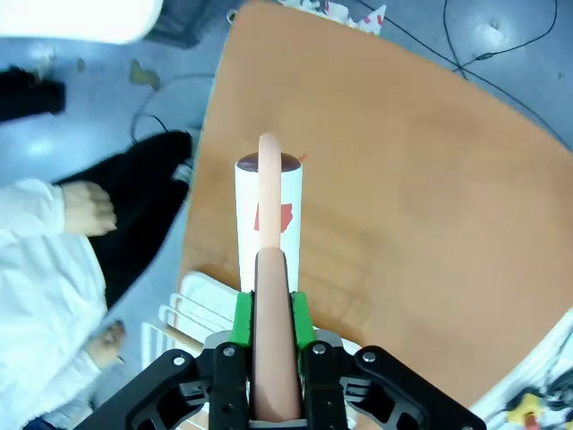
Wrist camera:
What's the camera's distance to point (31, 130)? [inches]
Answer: It's about 55.0 in away.
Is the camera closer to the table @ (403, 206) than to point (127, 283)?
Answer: Yep.
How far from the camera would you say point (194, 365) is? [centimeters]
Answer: 10.0 cm.
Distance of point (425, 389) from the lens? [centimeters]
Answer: The depth is 8.5 cm.
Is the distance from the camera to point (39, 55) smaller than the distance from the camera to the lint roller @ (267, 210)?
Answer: Nope.
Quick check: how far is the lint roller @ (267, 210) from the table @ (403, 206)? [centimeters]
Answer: Around 27.0 cm.
